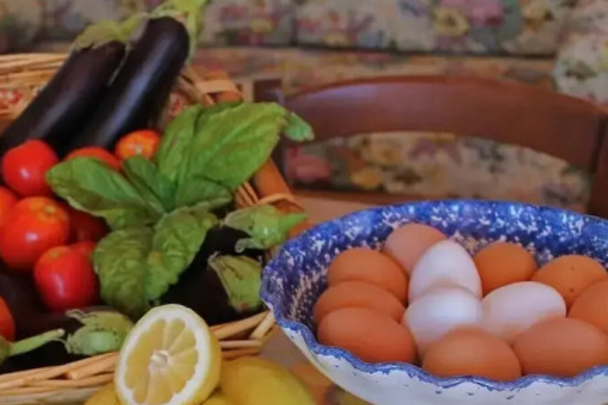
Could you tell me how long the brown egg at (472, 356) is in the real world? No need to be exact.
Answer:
About 5 centimetres.
